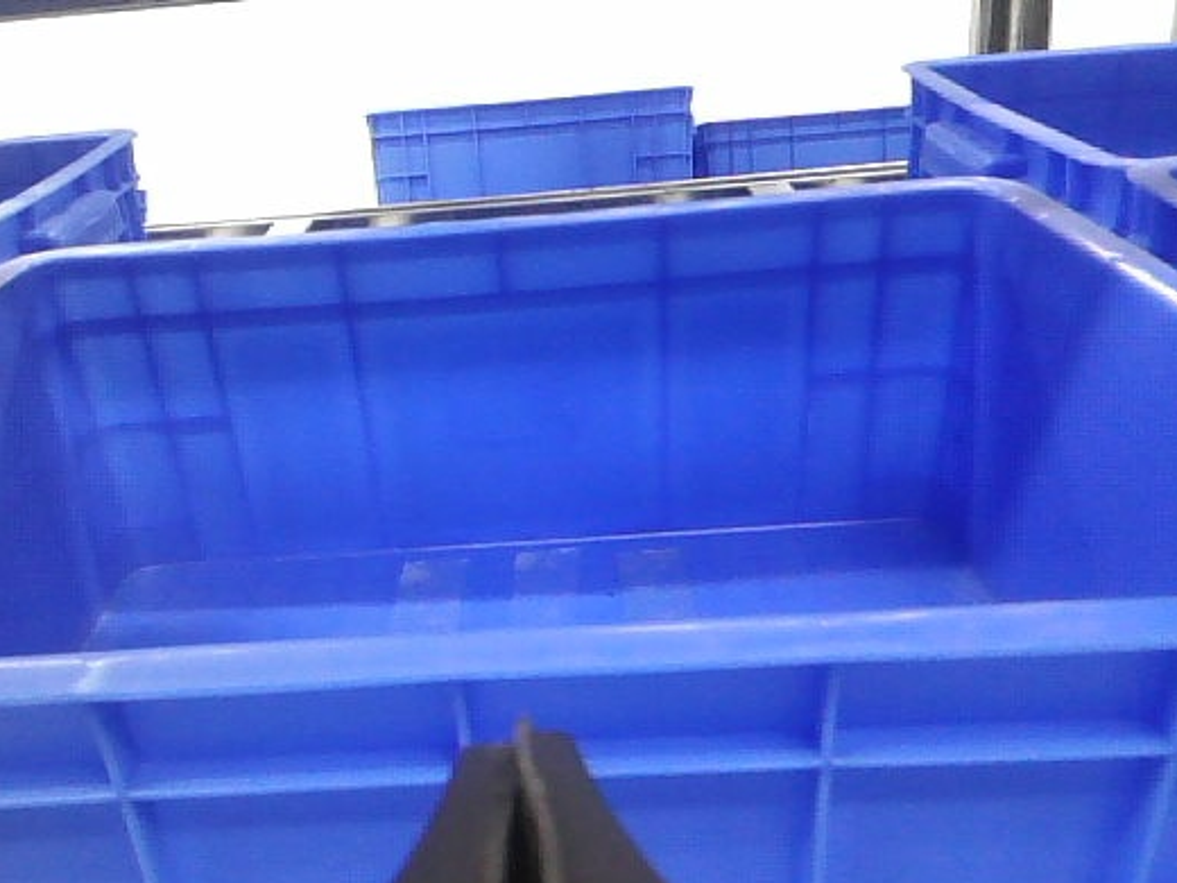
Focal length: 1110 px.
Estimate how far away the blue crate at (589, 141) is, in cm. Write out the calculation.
Real size ≈ 39.6 cm
Edges: (374, 159), (690, 132)
Size in pixels = √((690 − 374)² + (159 − 132)²) = 317 px
Depth = focal length × real size / size in pixels = 1110 × 39.6 / 317 = 138.7 cm
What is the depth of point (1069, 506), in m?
0.394
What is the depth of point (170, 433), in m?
0.513
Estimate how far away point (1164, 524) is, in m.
0.334
